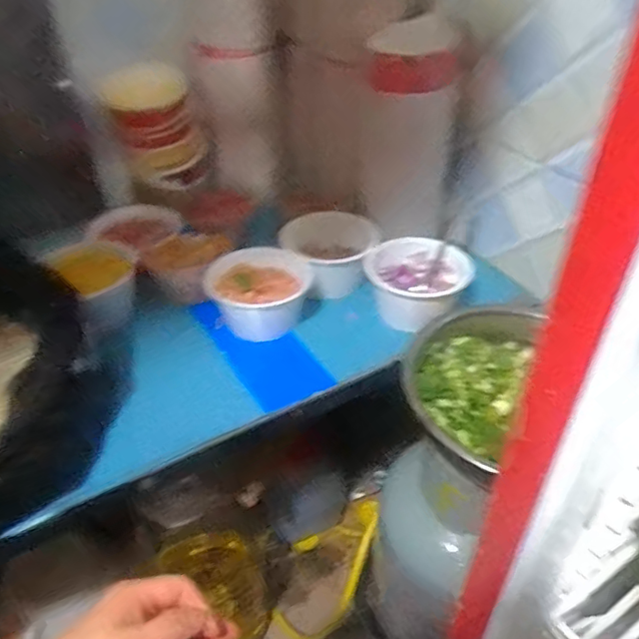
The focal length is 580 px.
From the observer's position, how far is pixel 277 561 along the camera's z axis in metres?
1.50

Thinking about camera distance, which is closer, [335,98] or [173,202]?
[335,98]

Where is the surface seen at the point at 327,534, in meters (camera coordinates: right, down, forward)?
(0.020, 0.566, 1.515)

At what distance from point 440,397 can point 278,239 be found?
0.45 m

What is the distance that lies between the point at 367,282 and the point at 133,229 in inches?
17.65

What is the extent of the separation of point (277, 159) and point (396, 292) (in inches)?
18.31

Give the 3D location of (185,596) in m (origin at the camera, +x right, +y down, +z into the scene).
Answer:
(-0.095, 0.196, 0.407)

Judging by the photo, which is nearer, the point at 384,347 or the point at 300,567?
the point at 384,347

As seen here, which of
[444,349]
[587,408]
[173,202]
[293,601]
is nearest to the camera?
[587,408]

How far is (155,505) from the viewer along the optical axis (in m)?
0.95

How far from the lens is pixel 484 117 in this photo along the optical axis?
1.04 m

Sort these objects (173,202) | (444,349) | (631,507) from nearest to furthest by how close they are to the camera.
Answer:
1. (631,507)
2. (444,349)
3. (173,202)

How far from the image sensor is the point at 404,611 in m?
1.15

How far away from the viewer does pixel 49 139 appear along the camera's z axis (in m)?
1.05

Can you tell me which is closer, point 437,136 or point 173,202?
point 437,136

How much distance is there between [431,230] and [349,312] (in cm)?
30.2

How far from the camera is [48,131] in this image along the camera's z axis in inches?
40.72

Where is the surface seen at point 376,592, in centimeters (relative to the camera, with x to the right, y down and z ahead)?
(11.7, 56.3, 118.6)

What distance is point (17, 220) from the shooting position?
1131 mm

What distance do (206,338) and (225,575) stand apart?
25.07 inches

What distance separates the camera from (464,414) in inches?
33.83

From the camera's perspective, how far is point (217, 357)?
953 mm

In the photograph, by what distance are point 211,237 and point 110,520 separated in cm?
52.9
